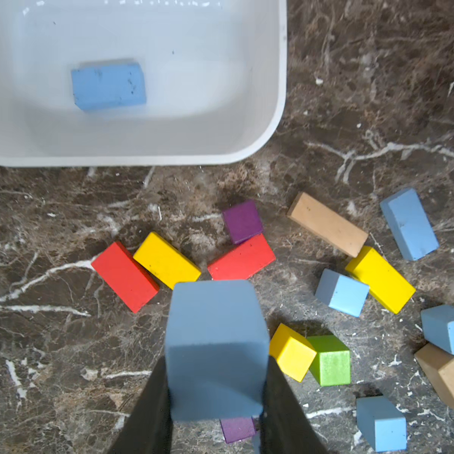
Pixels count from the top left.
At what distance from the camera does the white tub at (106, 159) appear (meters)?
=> 0.179
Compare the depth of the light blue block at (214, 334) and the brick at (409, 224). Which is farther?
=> brick
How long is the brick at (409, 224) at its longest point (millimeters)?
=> 64
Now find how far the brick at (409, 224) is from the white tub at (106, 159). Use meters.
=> 0.274
